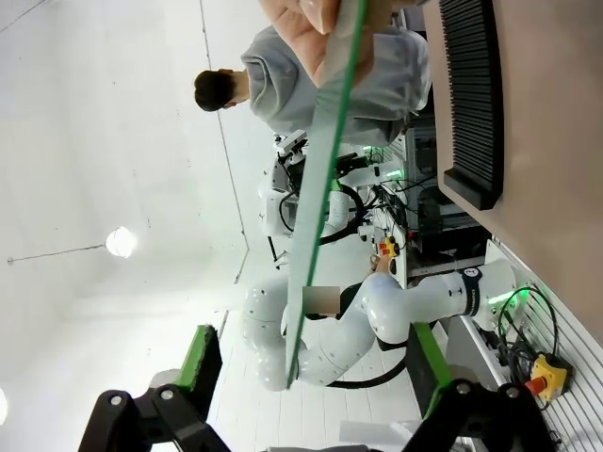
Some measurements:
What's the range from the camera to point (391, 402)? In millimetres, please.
About 2594 millimetres from the camera.
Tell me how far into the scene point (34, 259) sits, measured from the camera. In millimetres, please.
I'd estimate 3662 millimetres.
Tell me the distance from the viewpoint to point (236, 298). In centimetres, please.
That's 423.1 centimetres.
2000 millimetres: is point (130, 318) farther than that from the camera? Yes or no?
yes
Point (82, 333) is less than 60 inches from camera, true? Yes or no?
no
